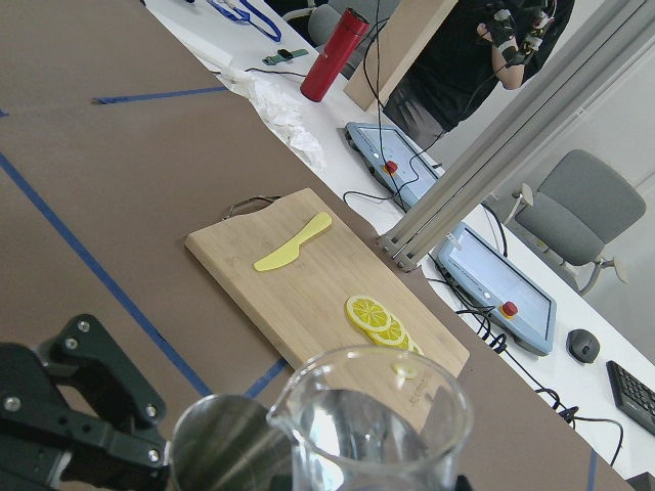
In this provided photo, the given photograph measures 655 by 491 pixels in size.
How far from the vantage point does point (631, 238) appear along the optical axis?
226.8 centimetres

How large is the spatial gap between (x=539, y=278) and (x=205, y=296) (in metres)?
0.99

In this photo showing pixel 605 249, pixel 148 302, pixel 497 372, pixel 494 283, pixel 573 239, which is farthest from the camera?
pixel 605 249

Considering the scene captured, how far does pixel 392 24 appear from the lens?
1.21 m

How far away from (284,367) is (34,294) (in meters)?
0.24

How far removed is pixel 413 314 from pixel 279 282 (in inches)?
7.84

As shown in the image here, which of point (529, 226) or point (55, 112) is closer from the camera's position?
point (55, 112)

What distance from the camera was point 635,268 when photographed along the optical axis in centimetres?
231.0

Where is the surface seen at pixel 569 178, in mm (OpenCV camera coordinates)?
(1069, -291, 2101)

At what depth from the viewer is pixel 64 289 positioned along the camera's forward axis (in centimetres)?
41.6

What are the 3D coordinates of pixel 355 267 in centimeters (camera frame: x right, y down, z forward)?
(3.6, 3.1, 62.8)

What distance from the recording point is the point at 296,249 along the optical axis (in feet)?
1.91

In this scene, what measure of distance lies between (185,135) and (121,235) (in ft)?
0.71

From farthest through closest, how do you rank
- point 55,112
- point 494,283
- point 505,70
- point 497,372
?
point 505,70, point 494,283, point 497,372, point 55,112

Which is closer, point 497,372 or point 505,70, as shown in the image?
point 497,372

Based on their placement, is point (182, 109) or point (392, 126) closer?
point (182, 109)

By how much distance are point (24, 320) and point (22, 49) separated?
1.289ft

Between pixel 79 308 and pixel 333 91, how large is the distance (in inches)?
40.45

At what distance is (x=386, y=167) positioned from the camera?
107.2cm

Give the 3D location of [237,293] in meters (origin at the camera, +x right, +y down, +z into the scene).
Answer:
(-0.096, 0.052, 0.500)

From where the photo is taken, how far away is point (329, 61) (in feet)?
3.68

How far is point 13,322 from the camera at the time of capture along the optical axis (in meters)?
0.38

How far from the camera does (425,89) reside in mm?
1565
